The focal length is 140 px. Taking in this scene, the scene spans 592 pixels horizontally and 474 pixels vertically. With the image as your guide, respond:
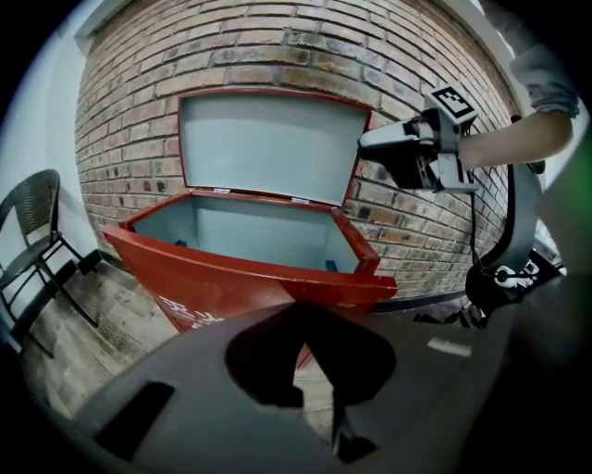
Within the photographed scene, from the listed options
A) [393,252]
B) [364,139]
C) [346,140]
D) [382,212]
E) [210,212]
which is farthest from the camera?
[393,252]

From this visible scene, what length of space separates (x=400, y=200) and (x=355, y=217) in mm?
153

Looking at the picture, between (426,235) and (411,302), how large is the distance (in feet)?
1.49

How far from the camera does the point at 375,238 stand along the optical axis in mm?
421

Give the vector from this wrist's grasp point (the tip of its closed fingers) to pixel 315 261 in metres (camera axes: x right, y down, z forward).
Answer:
(0.037, 0.015, 0.247)

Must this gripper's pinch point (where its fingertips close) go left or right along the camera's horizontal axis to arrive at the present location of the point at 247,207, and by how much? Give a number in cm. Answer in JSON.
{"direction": "left", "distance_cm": 11.9}

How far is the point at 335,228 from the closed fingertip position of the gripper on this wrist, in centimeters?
15.8

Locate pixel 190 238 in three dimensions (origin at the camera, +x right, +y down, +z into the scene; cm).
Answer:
(-26.1, 0.7, 28.6)

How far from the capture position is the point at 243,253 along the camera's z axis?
34.7 centimetres

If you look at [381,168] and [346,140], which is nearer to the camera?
[346,140]

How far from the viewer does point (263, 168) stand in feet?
0.91

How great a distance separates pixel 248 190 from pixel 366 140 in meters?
0.24

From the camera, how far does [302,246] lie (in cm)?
33.8

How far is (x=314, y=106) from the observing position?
228 millimetres

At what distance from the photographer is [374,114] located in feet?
0.81

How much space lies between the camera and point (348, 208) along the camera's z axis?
0.37m

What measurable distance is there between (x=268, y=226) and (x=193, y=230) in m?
0.19

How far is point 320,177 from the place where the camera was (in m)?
0.29

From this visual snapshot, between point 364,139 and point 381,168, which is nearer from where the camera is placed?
point 364,139

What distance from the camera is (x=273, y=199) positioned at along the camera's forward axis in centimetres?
27.0

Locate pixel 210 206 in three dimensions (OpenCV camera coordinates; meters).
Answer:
(-0.201, -0.065, 0.283)

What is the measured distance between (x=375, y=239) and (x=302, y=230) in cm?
26.6

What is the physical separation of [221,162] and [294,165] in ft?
0.54

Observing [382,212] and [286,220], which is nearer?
[286,220]

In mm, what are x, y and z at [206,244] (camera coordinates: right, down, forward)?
(-244, 25, 331)

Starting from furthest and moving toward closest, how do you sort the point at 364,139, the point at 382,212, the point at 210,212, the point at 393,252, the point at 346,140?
1. the point at 393,252
2. the point at 382,212
3. the point at 210,212
4. the point at 346,140
5. the point at 364,139
